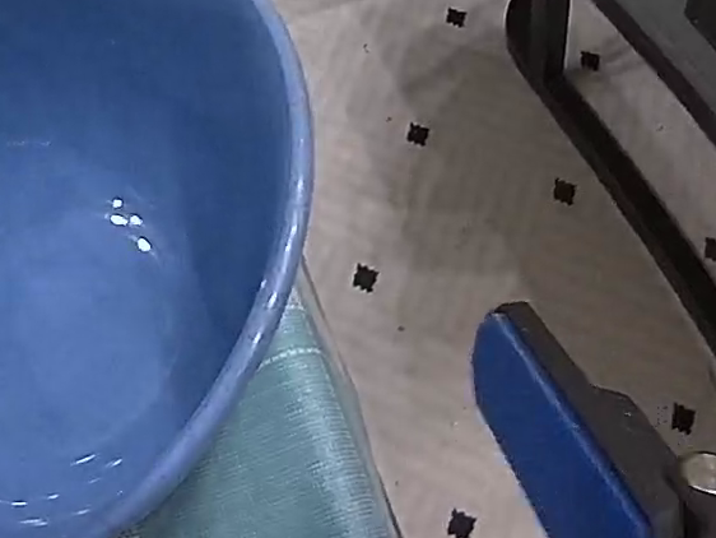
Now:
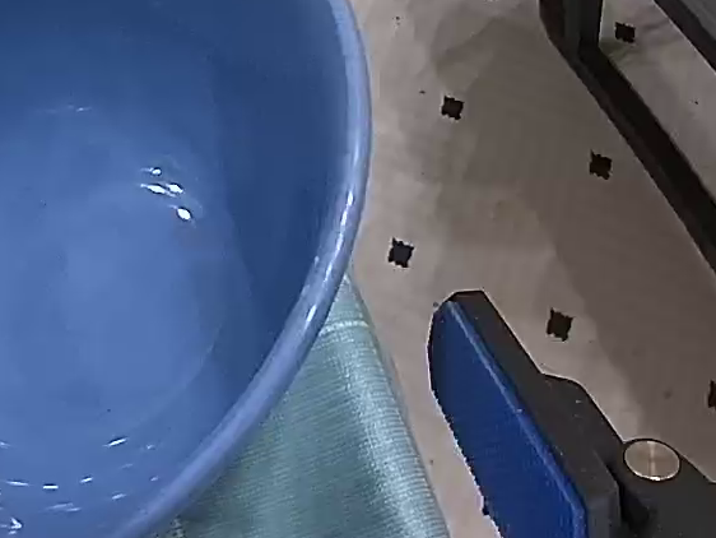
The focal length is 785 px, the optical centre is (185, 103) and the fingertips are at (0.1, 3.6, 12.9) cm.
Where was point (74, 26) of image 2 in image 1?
[39, 64]
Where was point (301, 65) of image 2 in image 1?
[251, 102]
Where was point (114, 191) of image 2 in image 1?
[74, 219]
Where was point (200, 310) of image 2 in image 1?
[159, 334]
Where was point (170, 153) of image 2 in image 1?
[128, 184]
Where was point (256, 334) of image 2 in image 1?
[211, 358]
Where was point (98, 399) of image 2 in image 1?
[63, 420]
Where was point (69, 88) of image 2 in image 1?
[29, 118]
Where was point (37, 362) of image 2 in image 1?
[3, 383]
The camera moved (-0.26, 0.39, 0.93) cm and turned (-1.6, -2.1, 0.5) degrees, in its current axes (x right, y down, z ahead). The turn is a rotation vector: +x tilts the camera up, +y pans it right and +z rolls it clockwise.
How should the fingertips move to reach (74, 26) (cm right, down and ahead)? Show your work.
Same point in image 1: (39, 64)
Lens distortion: too large to triangulate
Depth ≈ 20.5 cm
Right of the camera = (x - centre x) × depth / focal length = (74 - 185) × 20.5 / 785 = -2.9 cm
Down from the camera = (y - centre y) × depth / focal length = (26 - 103) × 20.5 / 785 = -2.0 cm
Offset = (right, down, depth) - fingertips = (-2.9, -2.0, 20.5) - (0.1, 3.6, 12.9) = (-3.0, -5.6, 7.6) cm
Is that point where the fingertips would close? no
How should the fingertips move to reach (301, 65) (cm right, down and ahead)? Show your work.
Same point in image 1: (251, 102)
Lens distortion: small
With the camera's turn undone = (251, 102) rotated by (1.6, 2.1, -0.5) degrees = (280, 79)
Shift in x = 280 - 301 = -21 px
Pixels from centre = 280 - 185 = 95 px
Depth = (focal length × move right - pixels from centre × move ahead) / shift = (785 × (-0.26) - 95 × 0.93) / (-21) = (-204.1 - 88.35) / (-21) = -292.45 / (-21) = 13.9 cm
Right of the camera = (x - centre x) × depth / focal length = (301 - 185) × 13.9 / 785 = 2.1 cm
Down from the camera = (y - centre y) × depth / focal length = (65 - 103) × 13.9 / 785 = -0.7 cm
Offset = (right, down, depth) - fingertips = (2.1, -0.7, 13.9) - (0.1, 3.6, 12.9) = (2.0, -4.3, 1.0) cm
Is that point where the fingertips would close? no
